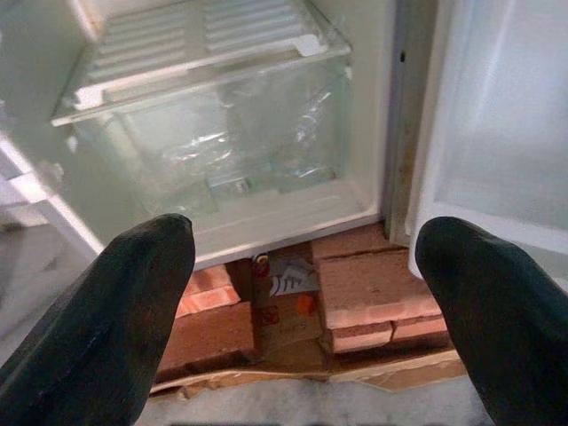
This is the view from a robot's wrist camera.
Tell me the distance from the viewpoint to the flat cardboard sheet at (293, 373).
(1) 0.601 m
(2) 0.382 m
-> 1
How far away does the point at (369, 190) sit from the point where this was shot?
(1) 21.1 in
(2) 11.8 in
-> 1
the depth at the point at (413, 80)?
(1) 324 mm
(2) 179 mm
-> 1
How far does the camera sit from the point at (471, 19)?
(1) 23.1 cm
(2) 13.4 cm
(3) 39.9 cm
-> 1
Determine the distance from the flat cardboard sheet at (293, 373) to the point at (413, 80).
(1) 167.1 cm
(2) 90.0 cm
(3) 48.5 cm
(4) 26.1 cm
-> 3
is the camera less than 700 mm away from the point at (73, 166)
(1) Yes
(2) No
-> 1
